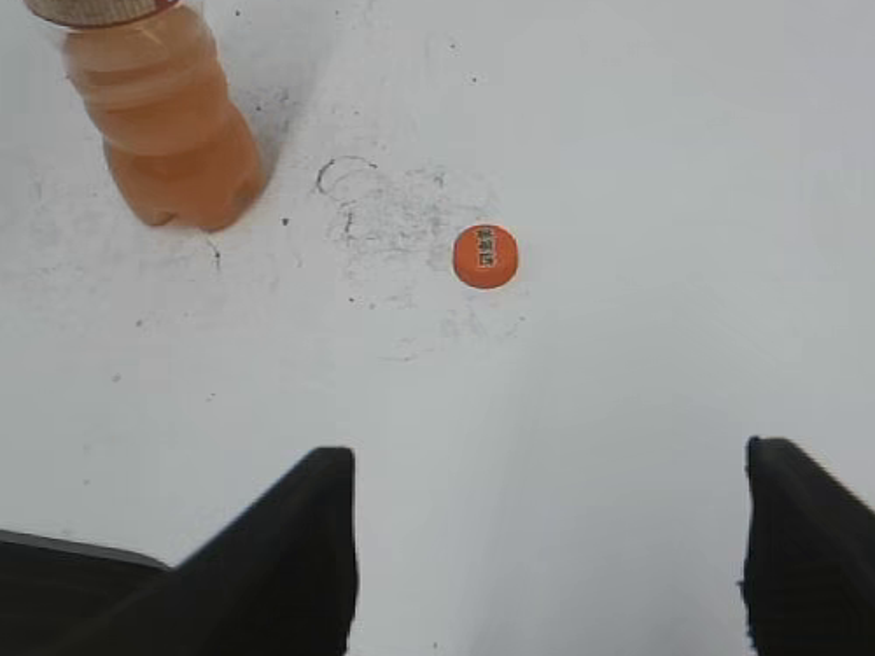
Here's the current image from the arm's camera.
What translation, sideways and vertical only, points the jaws at the bottle near (146, 72)? A rough figure will do. Write numbers in words.
six inches left; one inch up
Along the line the hand is pointing, how far ahead of the fingertips does the bottle near (146, 72) lie? A rough figure will do. Write numbers in words.
nine inches
